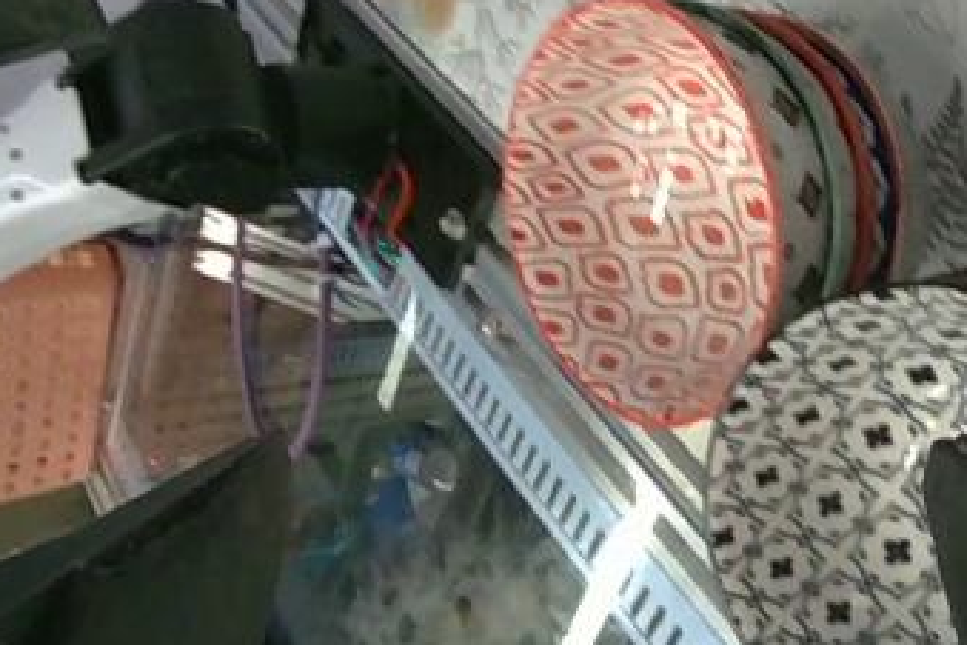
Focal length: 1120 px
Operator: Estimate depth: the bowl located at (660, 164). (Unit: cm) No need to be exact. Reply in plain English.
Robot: The distance between the lens and the bowl located at (660, 164) is 36 centimeters.
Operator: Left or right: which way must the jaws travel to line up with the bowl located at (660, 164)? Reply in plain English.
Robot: From the hand's current position, the bowl located at (660, 164) is to the right.
